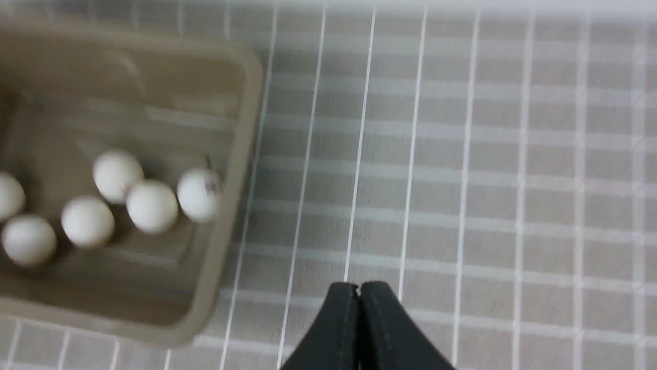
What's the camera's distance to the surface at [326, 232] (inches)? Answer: 18.1 inches
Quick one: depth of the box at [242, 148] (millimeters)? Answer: 386 millimeters
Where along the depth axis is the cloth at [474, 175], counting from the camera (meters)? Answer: 0.458 meters
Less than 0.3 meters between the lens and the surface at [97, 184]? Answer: no
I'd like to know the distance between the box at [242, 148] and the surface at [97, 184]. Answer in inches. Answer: 6.4 inches
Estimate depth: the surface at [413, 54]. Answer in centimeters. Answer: 49.3 centimeters
